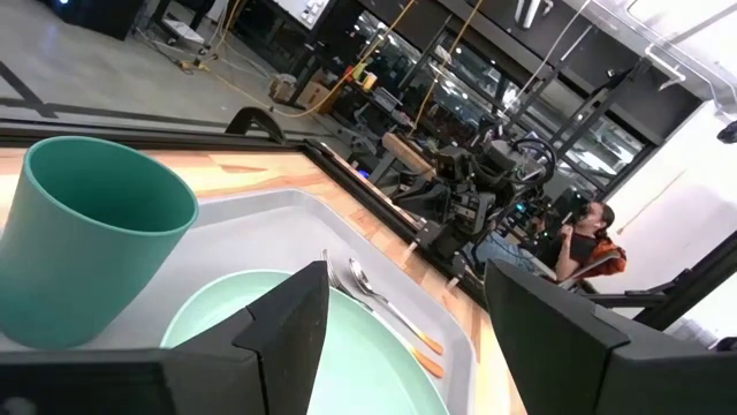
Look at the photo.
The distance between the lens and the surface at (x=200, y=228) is 380 millimetres.
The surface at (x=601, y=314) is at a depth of 71 millimetres.
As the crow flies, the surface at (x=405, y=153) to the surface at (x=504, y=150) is 1571 millimetres.
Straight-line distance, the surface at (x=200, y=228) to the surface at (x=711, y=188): 5484 millimetres.
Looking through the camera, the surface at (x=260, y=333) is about 64 millimetres away.
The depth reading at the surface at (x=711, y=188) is 4140 millimetres.
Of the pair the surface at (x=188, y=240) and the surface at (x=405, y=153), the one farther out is the surface at (x=405, y=153).
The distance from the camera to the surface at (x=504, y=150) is 609 millimetres.
